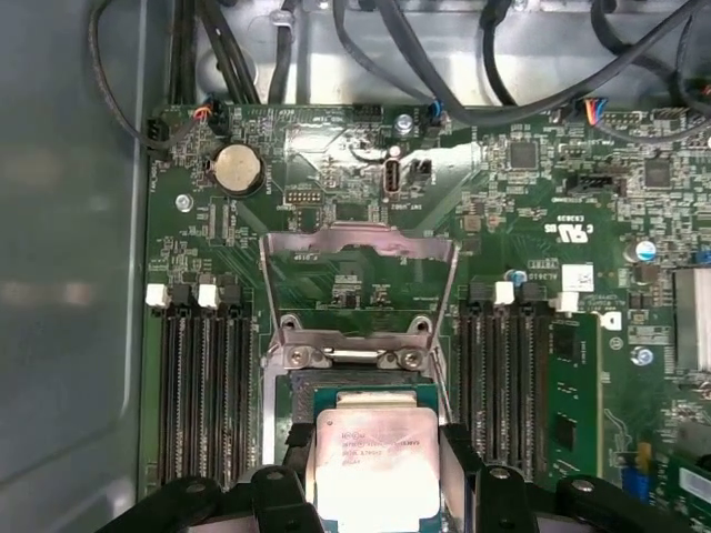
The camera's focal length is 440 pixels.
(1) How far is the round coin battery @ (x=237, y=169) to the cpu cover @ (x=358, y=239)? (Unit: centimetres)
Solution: roughly 5.8 cm
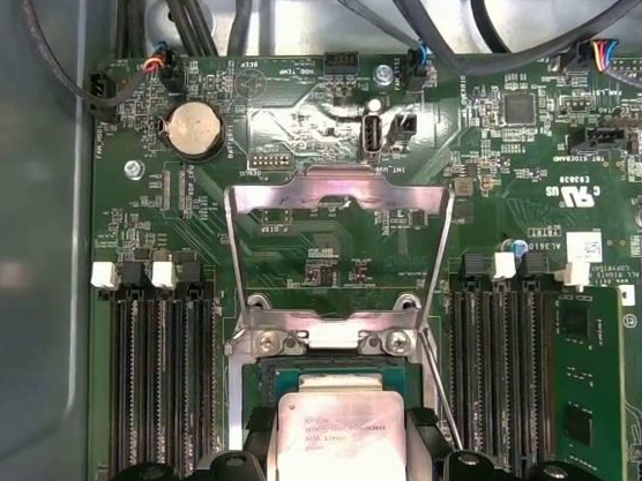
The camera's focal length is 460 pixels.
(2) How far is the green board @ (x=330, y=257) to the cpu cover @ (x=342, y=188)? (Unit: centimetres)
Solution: roughly 2.6 cm
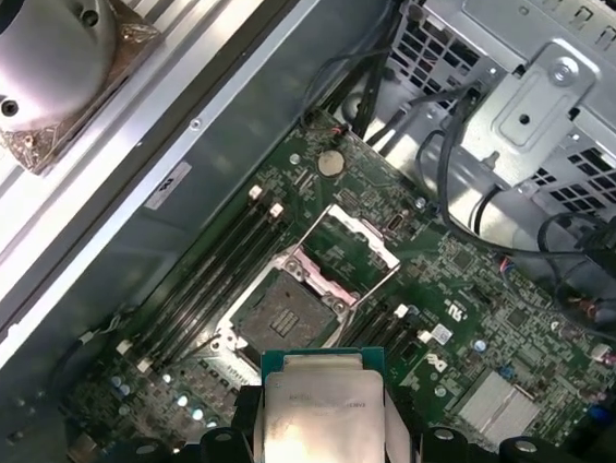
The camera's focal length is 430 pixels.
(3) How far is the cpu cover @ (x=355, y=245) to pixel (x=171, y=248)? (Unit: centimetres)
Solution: roughly 13.4 cm
